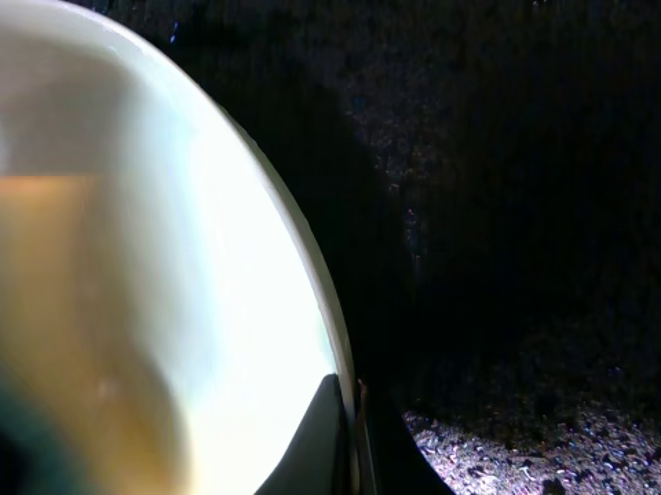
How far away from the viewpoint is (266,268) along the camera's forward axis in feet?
0.356

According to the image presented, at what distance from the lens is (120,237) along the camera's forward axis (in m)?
0.133

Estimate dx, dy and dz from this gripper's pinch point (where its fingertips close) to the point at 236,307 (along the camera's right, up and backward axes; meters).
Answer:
(-0.026, 0.019, -0.020)

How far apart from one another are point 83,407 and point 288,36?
0.128 metres

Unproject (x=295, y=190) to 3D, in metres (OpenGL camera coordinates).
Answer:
(-0.008, 0.014, -0.108)

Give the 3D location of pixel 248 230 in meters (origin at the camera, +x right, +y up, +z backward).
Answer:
(-0.020, 0.004, -0.109)

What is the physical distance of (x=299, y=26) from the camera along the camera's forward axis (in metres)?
0.102

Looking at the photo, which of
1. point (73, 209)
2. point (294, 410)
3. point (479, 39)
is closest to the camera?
point (479, 39)

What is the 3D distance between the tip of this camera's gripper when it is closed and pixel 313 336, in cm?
1.8

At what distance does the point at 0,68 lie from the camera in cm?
13.4

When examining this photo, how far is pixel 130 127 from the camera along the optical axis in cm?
12.2

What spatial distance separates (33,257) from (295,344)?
100 mm

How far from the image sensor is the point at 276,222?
0.342ft

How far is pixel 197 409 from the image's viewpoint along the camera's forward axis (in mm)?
125

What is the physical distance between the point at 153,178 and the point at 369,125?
0.205ft

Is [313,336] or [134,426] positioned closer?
[313,336]

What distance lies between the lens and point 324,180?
0.105m

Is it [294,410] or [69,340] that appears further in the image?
[69,340]

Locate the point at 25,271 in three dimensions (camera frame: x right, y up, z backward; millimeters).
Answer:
(-100, -8, -148)

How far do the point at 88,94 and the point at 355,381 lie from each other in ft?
0.350

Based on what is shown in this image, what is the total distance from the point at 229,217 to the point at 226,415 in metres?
0.054

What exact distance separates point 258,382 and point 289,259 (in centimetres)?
3.5

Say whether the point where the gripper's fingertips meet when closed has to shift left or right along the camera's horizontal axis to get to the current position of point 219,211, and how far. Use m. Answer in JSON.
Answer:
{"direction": "left", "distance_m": 0.030}

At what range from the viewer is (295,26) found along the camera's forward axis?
102 millimetres

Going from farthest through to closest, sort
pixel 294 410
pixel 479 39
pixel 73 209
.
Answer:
pixel 73 209 → pixel 294 410 → pixel 479 39
